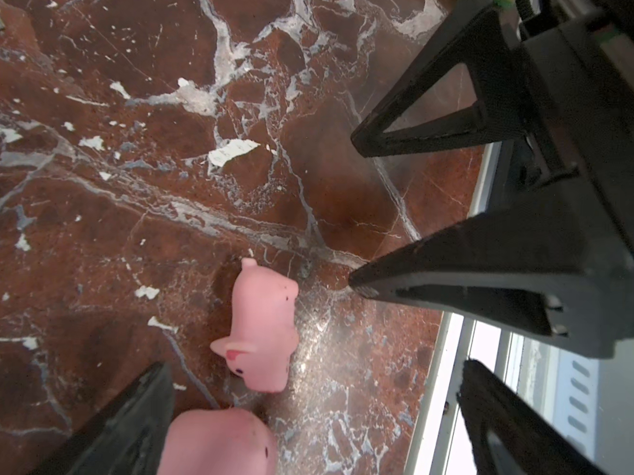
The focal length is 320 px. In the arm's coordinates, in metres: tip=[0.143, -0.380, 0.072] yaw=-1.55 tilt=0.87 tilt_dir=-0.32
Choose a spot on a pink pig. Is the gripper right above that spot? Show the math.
Pink pig: at (262, 342)
Where the gripper would land: (278, 366)
Offset right in the image ≈ -0.008 m
Offset up in the image ≈ 0.008 m
Image right, in the arm's axes = (cos(yaw), sin(yaw)) = (cos(-1.55), sin(-1.55)) = (0.021, -1.000)
Image up, in the arm's axes = (-sin(yaw), cos(yaw)) = (1.000, 0.021)
Move = offset right × image right + offset up × image up = -0.008 × (0.021, -1.000) + 0.008 × (1.000, 0.021) = (0.008, 0.008) m
Goal = tip + move = (0.143, -0.380) + (0.008, 0.008) = (0.151, -0.372) m
Length of the move = √(0.008² + 0.008²) = 0.011 m
Lined up (within 0.02 m)? 0.011 < 0.02, so yes
